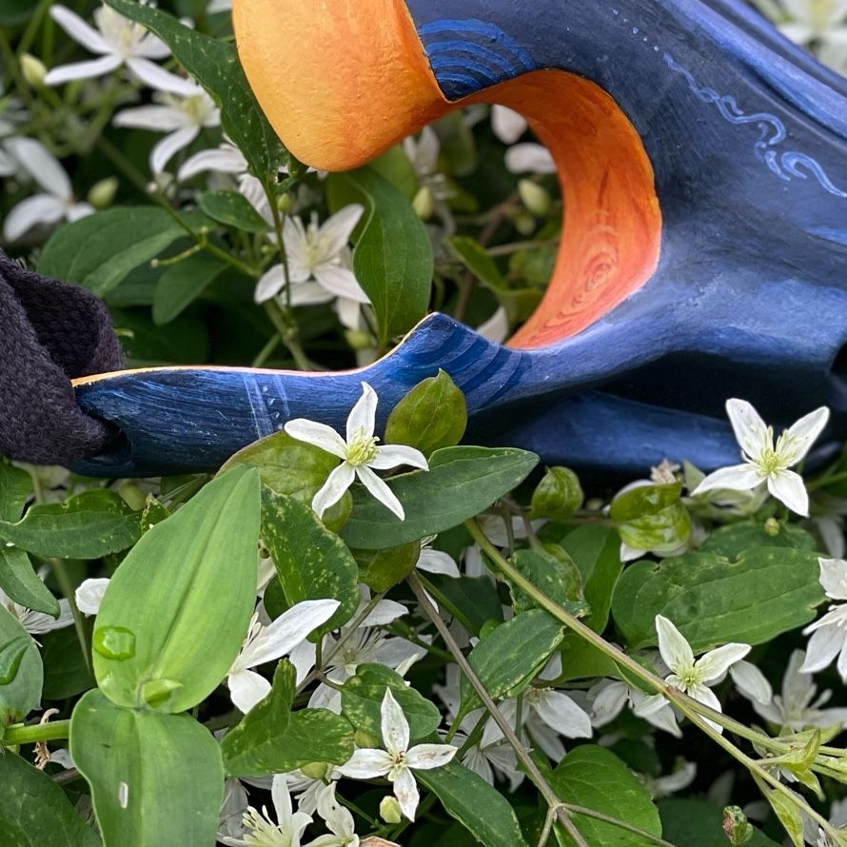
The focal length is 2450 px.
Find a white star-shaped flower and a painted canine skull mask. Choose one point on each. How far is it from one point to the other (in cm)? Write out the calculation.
White star-shaped flower: at (356, 455), depth ≈ 43.2 cm
Painted canine skull mask: at (687, 187), depth ≈ 46.2 cm
Gap across the image ≈ 7.6 cm
Depth gap = 46.2 - 43.2 = 3.0 cm
Straight-line distance = √(gap across the image² + depth gap²) = √(7.6² + 3.0²) = 8.2 cm
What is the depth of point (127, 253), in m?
0.49
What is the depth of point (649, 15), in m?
0.46
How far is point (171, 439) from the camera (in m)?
0.44
